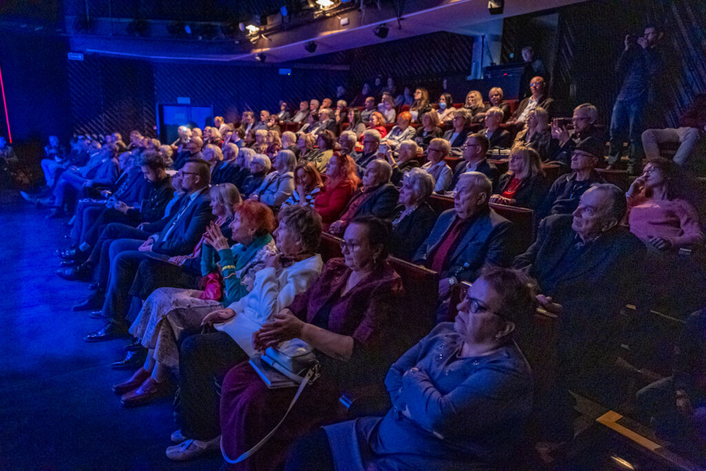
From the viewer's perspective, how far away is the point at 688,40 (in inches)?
202

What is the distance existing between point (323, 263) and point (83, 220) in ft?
10.5

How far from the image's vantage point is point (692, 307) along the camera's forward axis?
7.20 ft

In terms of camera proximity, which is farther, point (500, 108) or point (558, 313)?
point (500, 108)

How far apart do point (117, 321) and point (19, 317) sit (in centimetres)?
79

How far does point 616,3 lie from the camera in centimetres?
587

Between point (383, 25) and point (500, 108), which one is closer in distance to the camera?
point (500, 108)

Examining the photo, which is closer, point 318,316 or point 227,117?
point 318,316

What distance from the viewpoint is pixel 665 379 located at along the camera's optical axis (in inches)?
65.0

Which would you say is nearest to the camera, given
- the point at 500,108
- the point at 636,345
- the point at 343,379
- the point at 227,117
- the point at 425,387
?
the point at 425,387

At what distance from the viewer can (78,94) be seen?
986 cm

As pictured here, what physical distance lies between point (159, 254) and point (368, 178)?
1.45 metres

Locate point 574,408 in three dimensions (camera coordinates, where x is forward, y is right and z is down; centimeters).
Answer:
(177, 87, 68)

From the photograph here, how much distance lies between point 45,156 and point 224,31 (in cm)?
456

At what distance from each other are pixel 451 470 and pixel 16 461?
1.66m

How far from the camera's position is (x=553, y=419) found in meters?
1.65

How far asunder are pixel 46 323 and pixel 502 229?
2.85m

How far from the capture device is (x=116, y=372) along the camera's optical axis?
7.81 feet

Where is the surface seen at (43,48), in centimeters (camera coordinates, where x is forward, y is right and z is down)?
(924, -634, -382)

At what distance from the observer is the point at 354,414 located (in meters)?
1.43

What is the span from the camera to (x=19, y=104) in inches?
357

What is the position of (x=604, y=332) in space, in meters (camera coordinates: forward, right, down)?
(1.84, 1.03, 0.39)

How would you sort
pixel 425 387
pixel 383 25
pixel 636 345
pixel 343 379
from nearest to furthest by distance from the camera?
1. pixel 425 387
2. pixel 343 379
3. pixel 636 345
4. pixel 383 25
